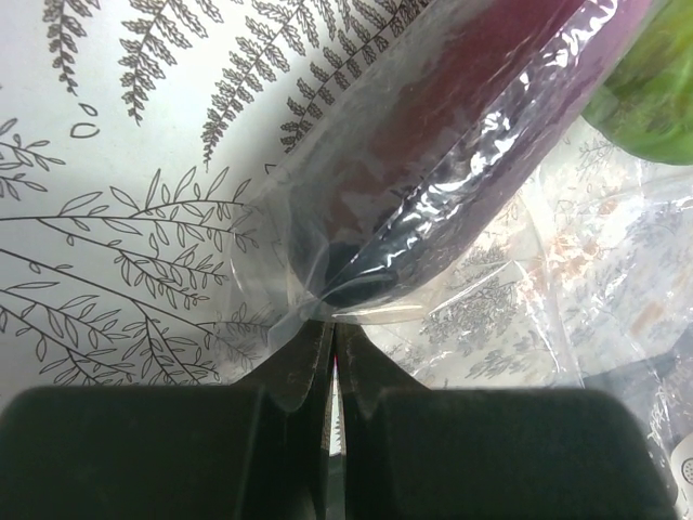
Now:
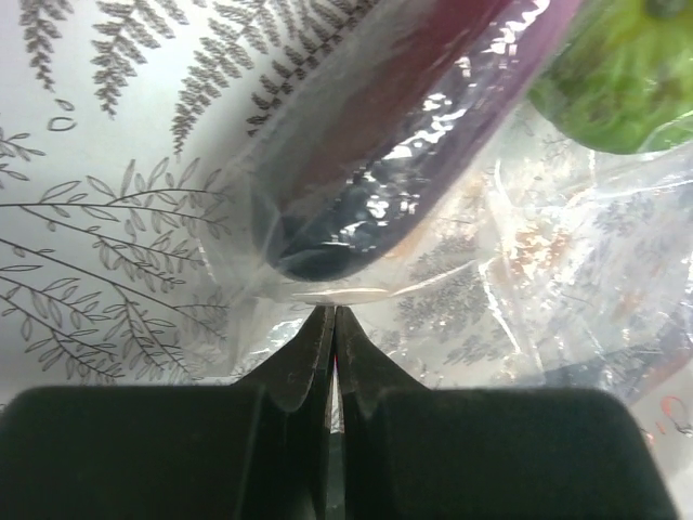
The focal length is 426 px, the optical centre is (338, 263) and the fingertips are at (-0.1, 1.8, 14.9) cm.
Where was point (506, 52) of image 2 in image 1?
[570, 64]
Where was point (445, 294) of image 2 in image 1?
[471, 307]
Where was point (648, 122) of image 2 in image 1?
out of view
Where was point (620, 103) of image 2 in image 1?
[684, 111]
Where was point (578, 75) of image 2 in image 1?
[638, 80]
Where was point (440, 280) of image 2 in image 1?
[467, 292]
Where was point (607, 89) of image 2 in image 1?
[671, 96]
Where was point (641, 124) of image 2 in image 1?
out of view
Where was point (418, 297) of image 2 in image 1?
[445, 311]
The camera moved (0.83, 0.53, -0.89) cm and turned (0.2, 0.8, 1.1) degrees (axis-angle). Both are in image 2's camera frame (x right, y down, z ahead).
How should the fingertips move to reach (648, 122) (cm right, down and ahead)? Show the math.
Match in image 1: out of view, so can't triangulate
Depth ≈ 13.2 cm
Right of the camera ≈ 9.8 cm
Down from the camera ≈ -4.4 cm
From the fingertips = (right, down, depth) - fingertips = (9.8, -4.4, 13.2) - (-0.1, 1.8, 14.9) = (9.9, -6.2, -1.7) cm
Between the fingers? no
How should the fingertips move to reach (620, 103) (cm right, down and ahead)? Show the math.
Match in image 1: (684, 111)
Lens distortion: small
Without the rotation = (684, 111) rotated by (-0.2, -0.8, -1.1) degrees = (671, 108)
Shift in x = 671 - 620 = 51 px
Pixels from centre = 671 - 338 = 333 px
Depth = (focal length × move right - pixels from centre × move ahead) / shift = (426 × 0.83 - 333 × (-0.89)) / 51 = (353.58 - (-296.37)) / 51 = 649.95 / 51 = 12.7 cm
Right of the camera ≈ 8.6 cm
Down from the camera ≈ -4.9 cm
From the fingertips = (right, down, depth) - fingertips = (8.6, -4.9, 12.7) - (-0.1, 1.8, 14.9) = (8.7, -6.7, -2.2) cm
Between the fingers? no
